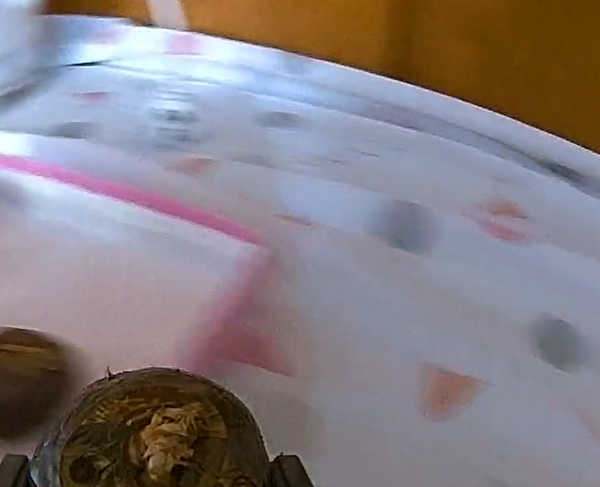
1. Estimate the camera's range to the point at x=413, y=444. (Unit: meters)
0.213 m
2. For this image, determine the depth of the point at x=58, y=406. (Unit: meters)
0.178 m
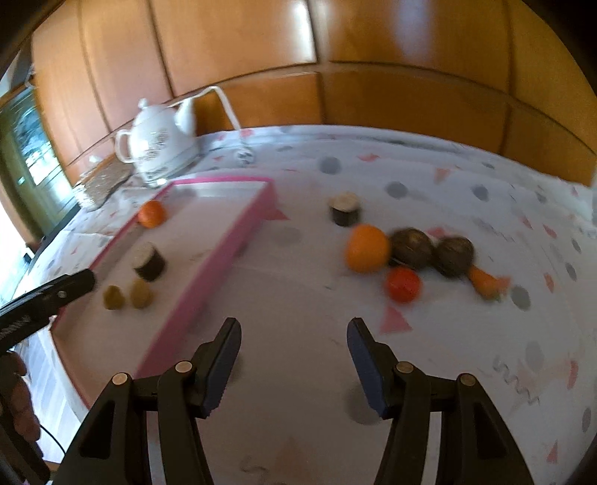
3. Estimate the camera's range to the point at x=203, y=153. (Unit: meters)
0.468 m
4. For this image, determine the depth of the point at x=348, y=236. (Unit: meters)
0.223 m
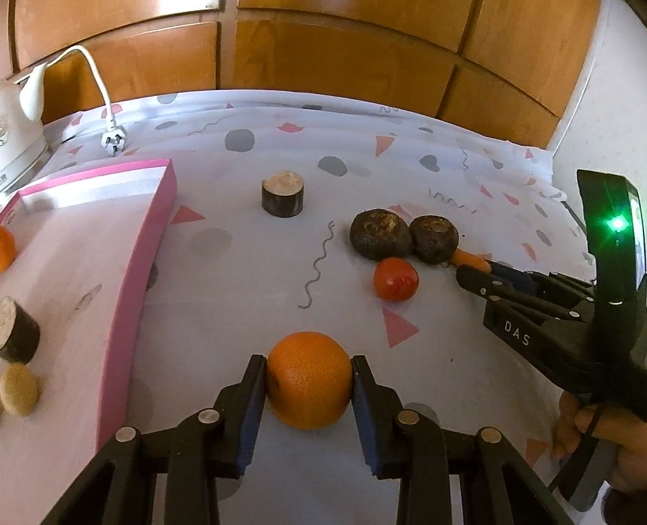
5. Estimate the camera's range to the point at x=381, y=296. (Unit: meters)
0.170 m
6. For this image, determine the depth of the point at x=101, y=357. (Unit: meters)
0.106 m
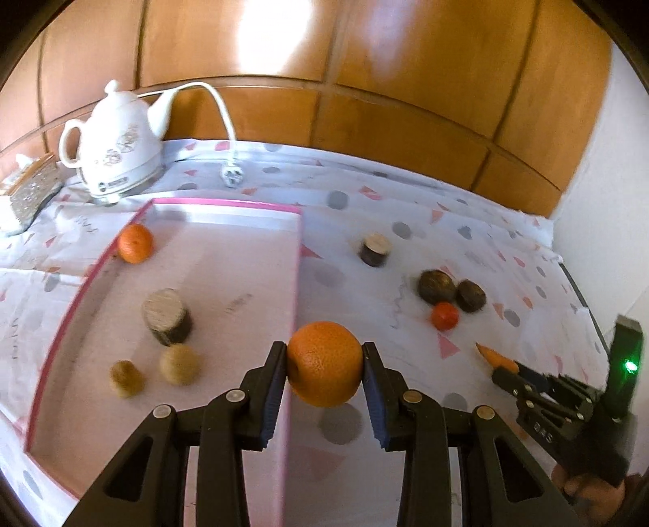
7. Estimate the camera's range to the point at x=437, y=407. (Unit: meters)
0.066 m
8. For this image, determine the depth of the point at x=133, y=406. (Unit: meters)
0.119 m
